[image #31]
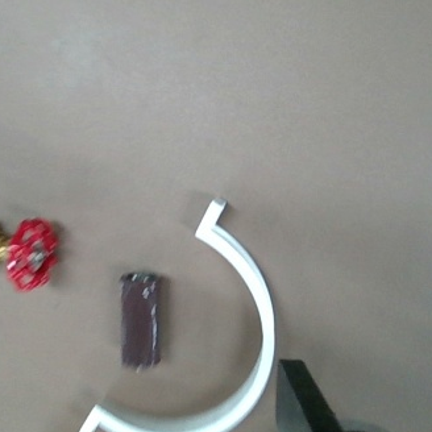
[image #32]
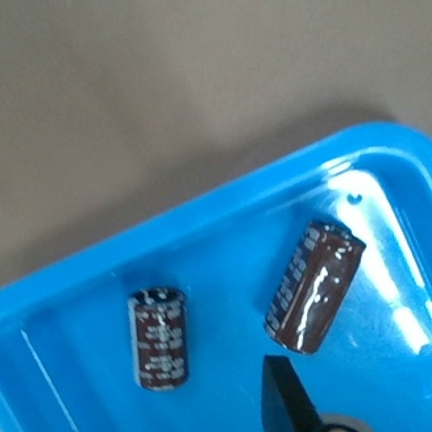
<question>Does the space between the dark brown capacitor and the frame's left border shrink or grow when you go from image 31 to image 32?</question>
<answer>grow</answer>
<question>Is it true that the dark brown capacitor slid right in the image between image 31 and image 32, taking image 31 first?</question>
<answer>yes</answer>
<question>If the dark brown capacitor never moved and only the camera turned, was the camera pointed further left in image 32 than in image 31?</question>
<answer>yes</answer>
